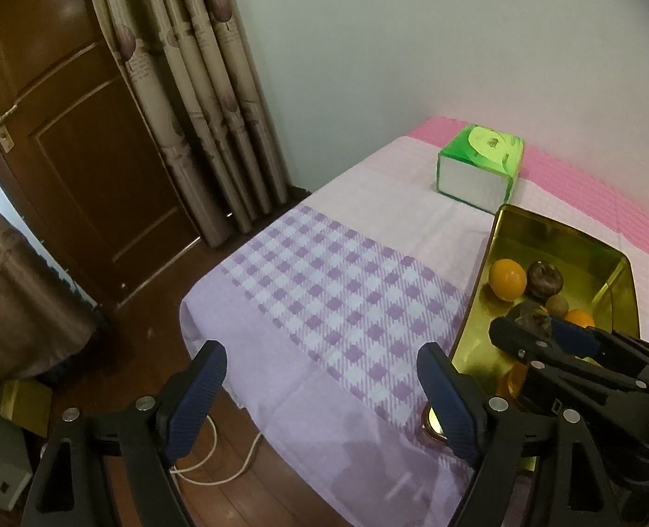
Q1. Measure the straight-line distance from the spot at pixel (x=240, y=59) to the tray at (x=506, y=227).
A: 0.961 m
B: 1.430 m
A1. A

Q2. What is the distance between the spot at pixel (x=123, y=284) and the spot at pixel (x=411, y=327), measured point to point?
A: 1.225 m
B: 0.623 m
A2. A

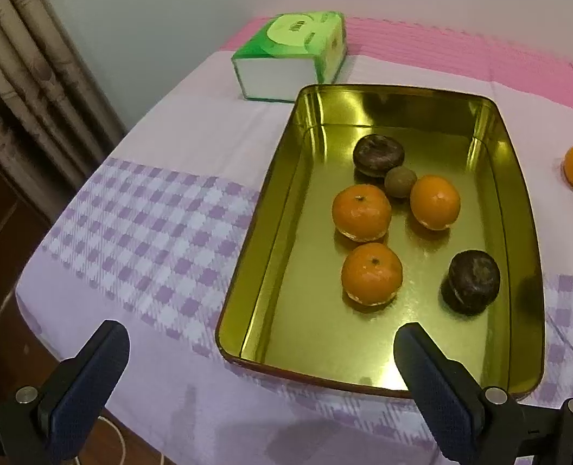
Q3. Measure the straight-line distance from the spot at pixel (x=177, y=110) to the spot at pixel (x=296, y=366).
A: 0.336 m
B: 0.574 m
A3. A

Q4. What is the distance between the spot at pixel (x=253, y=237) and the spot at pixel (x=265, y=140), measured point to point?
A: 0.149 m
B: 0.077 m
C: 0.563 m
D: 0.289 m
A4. A

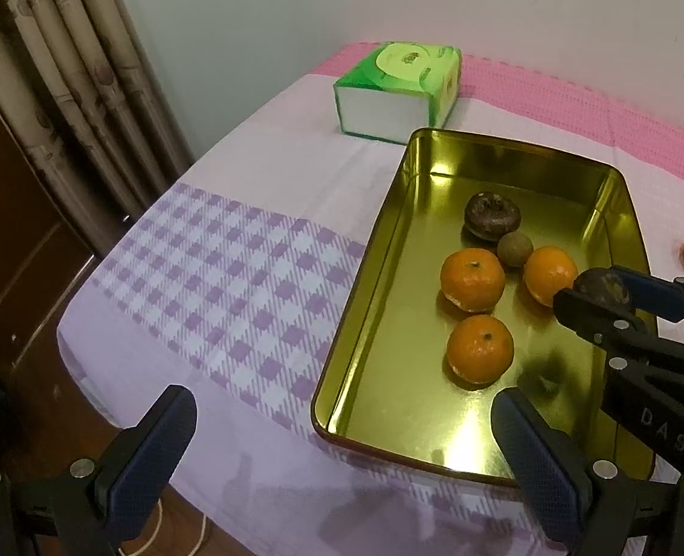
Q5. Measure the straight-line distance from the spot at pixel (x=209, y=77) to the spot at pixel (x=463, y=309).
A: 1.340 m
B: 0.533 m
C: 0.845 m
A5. C

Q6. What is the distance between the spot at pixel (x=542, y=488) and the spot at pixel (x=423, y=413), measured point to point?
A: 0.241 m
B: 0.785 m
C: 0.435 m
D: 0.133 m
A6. D

